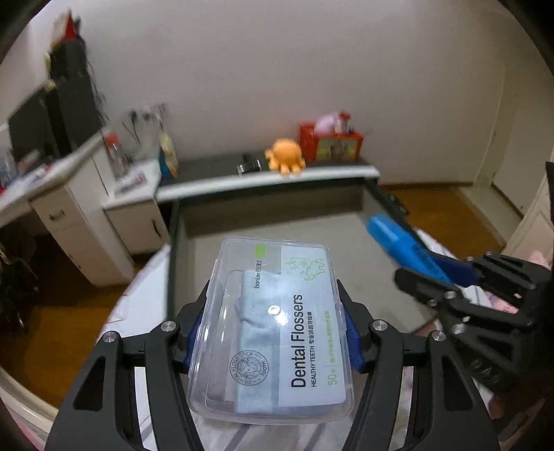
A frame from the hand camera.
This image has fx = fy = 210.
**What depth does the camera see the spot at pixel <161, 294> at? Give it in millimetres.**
about 219 millimetres

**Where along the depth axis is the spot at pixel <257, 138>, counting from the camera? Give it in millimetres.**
about 1171 millimetres

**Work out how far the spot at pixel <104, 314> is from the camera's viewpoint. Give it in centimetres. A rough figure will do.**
about 83 centimetres

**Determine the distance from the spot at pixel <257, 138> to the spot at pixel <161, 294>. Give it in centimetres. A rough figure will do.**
about 113 centimetres

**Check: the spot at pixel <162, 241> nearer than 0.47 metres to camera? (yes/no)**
no

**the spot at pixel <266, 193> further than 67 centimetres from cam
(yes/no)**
no

